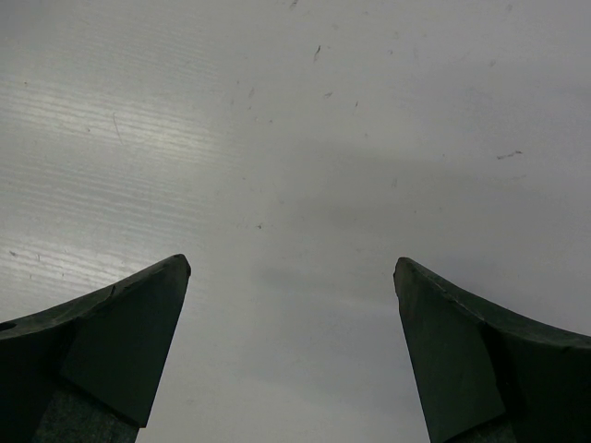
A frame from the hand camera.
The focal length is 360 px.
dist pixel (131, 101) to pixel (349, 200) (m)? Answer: 0.157m
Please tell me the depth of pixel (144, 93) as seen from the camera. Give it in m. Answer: 0.235m
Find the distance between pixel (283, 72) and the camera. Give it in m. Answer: 0.238m
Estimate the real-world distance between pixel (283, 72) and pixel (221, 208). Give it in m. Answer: 0.098m
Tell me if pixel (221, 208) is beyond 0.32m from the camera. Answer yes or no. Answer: No
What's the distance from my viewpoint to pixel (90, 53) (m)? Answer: 0.232m
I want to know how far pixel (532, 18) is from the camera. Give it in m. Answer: 0.245m
